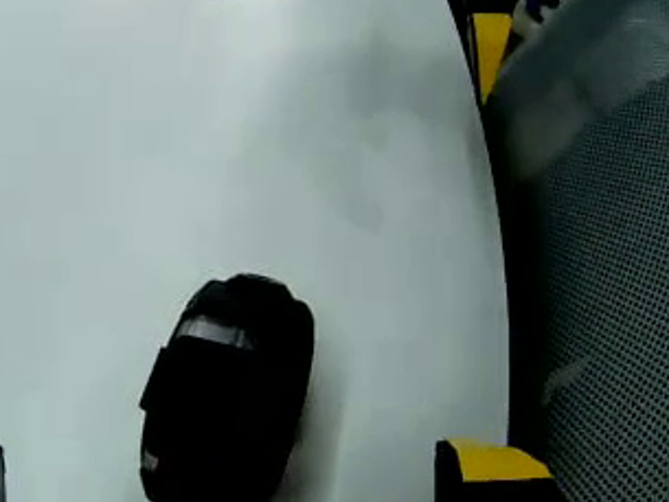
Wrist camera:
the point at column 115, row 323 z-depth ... 0.207 metres
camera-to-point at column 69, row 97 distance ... 0.294 metres
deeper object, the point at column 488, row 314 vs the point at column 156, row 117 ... The point at column 156, row 117
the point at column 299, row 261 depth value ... 0.251 metres
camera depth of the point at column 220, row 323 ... 0.128 metres
